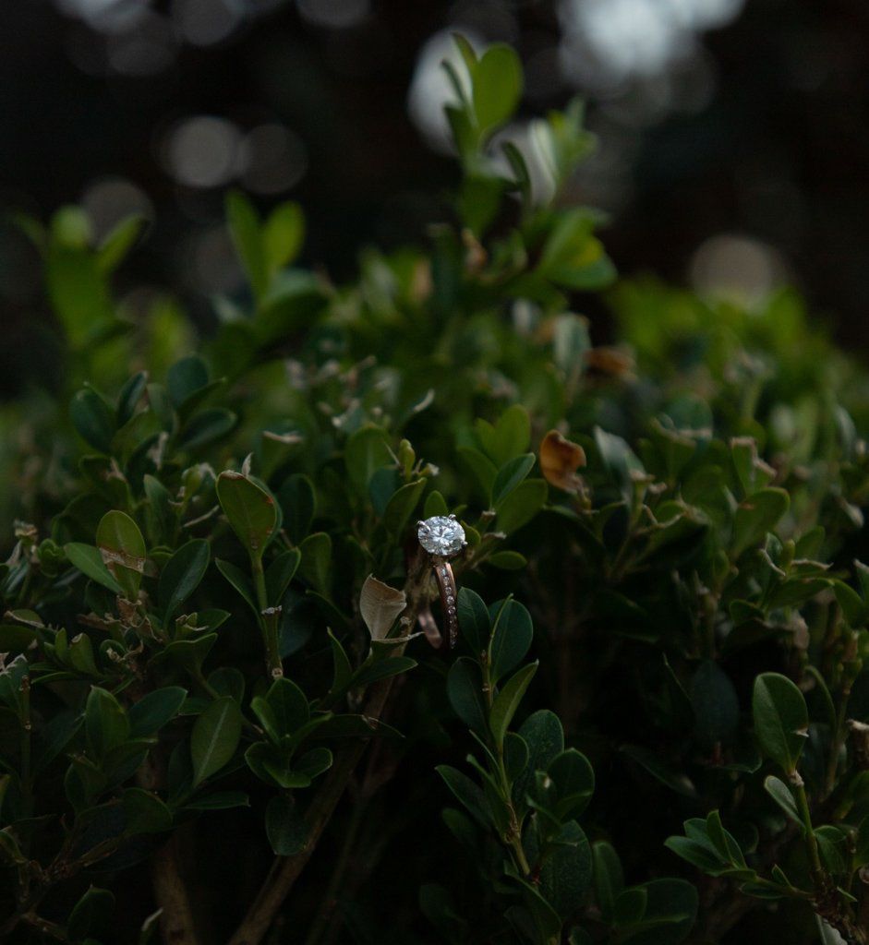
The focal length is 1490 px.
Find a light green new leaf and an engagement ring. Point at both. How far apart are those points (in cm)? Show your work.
Light green new leaf: at (780, 719), depth: about 24.5 cm
Engagement ring: at (440, 550), depth: about 23.9 cm
Offset across the image: about 6.3 cm
Depth offset = 24.5 - 23.9 = 0.6 cm
Distance = sqrt(offset across the image^2 + depth offset^2) = sqrt(6.3^2 + 0.6^2) = 6.3 cm
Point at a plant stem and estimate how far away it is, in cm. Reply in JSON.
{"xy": [504, 782], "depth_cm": 23.5}
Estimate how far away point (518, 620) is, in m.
0.244
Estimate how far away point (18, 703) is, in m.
0.239
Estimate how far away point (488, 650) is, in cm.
23.9
